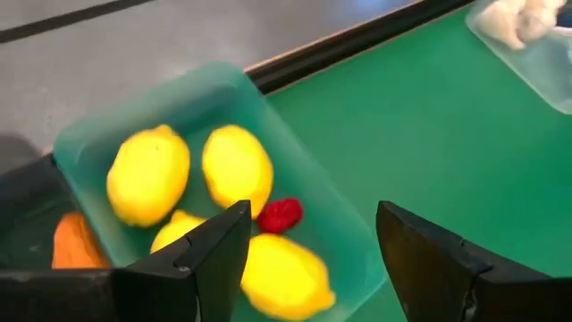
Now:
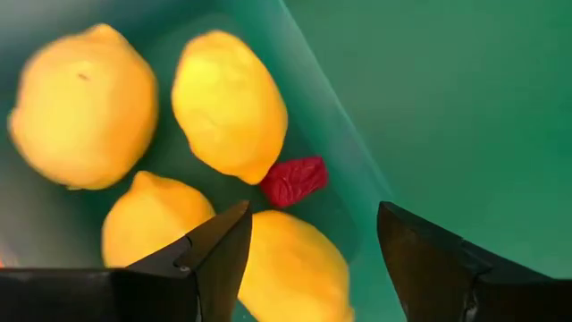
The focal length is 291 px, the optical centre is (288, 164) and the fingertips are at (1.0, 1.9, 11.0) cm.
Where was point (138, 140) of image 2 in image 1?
[178, 190]
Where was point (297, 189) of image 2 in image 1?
[282, 219]
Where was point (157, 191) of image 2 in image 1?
[187, 222]
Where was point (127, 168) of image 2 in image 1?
[170, 206]
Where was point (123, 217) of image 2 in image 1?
[164, 239]
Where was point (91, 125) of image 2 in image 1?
[156, 174]
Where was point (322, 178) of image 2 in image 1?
[299, 212]
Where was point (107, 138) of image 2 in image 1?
[164, 184]
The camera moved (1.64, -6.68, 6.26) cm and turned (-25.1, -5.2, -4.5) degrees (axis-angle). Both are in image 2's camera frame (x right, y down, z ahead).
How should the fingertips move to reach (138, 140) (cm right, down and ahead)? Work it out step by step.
In image 1: (178, 190)
Lens distortion: small
Without the rotation = (178, 190) rotated by (25.1, 5.2, 4.5) degrees = (205, 51)
Parallax in y = 51 − 140 = -89 px
Pixels from centre = 51 − 164 = -113 px
Depth = (focal length × move down − pixels from centre × move ahead) ÷ parallax = (291 × (-6.68) − (-113) × 6.26) ÷ (-89) = (-1943.88 − (-707.38)) ÷ (-89) = -1236.5 ÷ (-89) = 13.9 cm
Right of the camera = (x − centre x) × depth ÷ focal length = (138 − 288) × 13.9 ÷ 291 = -7.2 cm
Down from the camera = (y − centre y) × depth ÷ focal length = (140 − 164) × 13.9 ÷ 291 = -1.1 cm
From the fingertips = (right, down, depth) − fingertips = (-7.2, -1.1, 13.9) − (1.0, 1.9, 11.0) = (-8.2, -3.0, 2.9) cm
Would the fingertips close on that exact spot? no
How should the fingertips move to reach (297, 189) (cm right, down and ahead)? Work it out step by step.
In image 1: (282, 219)
Lens distortion: small
Without the rotation = (282, 219) rotated by (25.1, 5.2, 4.5) degrees = (310, 90)
Parallax in y = 90 − 189 = -99 px
Pixels from centre = 90 − 164 = -74 px
Depth = (focal length × move down − pixels from centre × move ahead) ÷ parallax = (291 × (-6.68) − (-74) × 6.26) ÷ (-99) = (-1943.88 − (-463.24)) ÷ (-99) = -1480.64 ÷ (-99) = 15.0 cm
Right of the camera = (x − centre x) × depth ÷ focal length = (297 − 288) × 15.0 ÷ 291 = 0.5 cm
Down from the camera = (y − centre y) × depth ÷ focal length = (189 − 164) × 15.0 ÷ 291 = 1.3 cm
From the fingertips = (right, down, depth) − fingertips = (0.5, 1.3, 15.0) − (1.0, 1.9, 11.0) = (-0.5, -0.6, 4.0) cm
Would the fingertips close on that exact spot? no
